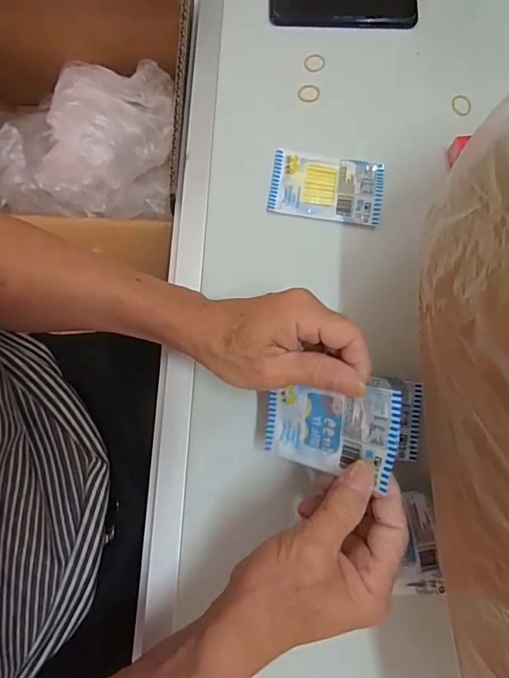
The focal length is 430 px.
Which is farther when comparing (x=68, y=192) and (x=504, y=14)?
(x=68, y=192)

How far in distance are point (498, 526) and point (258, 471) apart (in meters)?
0.20

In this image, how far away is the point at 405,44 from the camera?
440mm

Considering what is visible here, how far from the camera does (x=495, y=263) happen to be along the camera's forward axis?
0.20m

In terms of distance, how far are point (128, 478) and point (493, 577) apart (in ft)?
1.14

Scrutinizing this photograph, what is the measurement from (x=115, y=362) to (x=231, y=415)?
0.760 feet

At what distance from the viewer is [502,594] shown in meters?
0.20

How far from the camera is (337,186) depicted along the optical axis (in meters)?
0.41

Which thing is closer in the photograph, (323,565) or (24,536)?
(323,565)

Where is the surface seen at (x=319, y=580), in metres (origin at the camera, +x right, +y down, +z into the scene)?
(0.037, 0.133, 0.238)

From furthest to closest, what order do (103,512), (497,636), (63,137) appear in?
(63,137) > (103,512) > (497,636)

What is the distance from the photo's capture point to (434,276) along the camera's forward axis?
25.8 centimetres

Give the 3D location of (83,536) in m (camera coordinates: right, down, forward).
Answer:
(-0.136, 0.158, 0.357)

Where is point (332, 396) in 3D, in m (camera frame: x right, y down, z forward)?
(0.056, 0.040, 0.302)

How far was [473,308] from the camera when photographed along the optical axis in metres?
0.22

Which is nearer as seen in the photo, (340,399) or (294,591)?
(294,591)

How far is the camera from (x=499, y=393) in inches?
7.98

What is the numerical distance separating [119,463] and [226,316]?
252 millimetres

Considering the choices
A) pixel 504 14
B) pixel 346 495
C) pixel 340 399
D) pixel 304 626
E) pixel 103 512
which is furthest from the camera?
pixel 504 14

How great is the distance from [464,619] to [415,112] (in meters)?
0.42

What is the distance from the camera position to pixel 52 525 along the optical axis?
33.0 cm

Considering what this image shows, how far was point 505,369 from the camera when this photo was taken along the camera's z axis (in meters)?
0.20

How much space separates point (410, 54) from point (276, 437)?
411 mm
